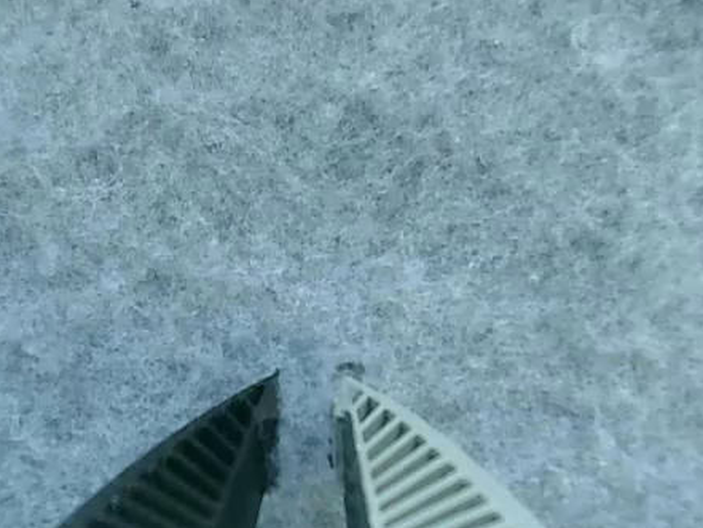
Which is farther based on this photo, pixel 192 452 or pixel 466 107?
pixel 466 107

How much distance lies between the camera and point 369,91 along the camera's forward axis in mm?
137

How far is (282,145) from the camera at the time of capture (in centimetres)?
13.7

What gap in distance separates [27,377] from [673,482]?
0.120 metres

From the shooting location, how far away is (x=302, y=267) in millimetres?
135

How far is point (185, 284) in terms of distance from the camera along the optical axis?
0.135m

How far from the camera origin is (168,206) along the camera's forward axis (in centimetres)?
13.7

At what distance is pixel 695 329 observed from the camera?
5.16 inches

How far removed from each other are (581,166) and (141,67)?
8.5 centimetres

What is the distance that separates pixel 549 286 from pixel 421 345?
25 mm

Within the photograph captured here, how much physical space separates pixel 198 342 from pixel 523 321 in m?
0.060

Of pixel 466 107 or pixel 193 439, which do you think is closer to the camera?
pixel 193 439

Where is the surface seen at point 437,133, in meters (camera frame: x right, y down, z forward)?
(0.016, -0.024, 0.136)

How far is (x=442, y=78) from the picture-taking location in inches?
5.39

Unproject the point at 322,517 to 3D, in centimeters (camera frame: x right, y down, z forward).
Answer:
(-0.5, 4.7, 13.1)

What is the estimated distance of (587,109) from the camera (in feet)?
0.444

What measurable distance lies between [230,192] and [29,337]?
48 mm

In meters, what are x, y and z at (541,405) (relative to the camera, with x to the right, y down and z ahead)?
(0.034, 0.025, 0.131)

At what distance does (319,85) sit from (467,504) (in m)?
0.081

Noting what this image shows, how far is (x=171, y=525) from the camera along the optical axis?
9.2cm
